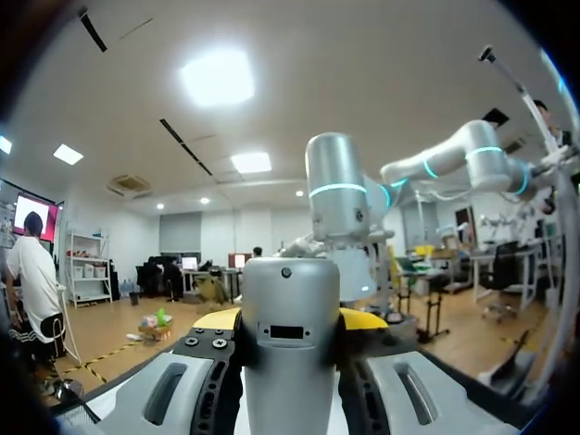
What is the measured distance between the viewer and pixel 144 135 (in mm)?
1916

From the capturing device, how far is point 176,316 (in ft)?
8.742

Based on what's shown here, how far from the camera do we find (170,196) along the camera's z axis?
3.973 metres

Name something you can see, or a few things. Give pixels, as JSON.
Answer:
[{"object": "probe", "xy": [291, 339]}]

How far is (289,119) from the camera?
7.262ft

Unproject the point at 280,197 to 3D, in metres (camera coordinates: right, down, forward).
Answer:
(-0.237, -0.486, 4.777)

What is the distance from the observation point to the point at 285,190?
171.21 inches

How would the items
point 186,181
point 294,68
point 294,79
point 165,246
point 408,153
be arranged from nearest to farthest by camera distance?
point 294,68 < point 294,79 < point 408,153 < point 186,181 < point 165,246

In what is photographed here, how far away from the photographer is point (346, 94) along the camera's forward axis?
1.765 m

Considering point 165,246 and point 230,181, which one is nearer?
point 230,181

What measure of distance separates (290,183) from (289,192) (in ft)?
1.585

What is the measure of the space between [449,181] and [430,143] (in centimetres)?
184.7

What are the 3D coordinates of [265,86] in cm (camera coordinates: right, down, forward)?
(-25.1, -131.8, 164.1)

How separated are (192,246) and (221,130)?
364.6cm

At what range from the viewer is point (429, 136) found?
89.58 inches

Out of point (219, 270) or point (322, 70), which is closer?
point (322, 70)

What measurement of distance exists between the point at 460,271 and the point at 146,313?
20.808 feet

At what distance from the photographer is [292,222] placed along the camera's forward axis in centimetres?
490.6
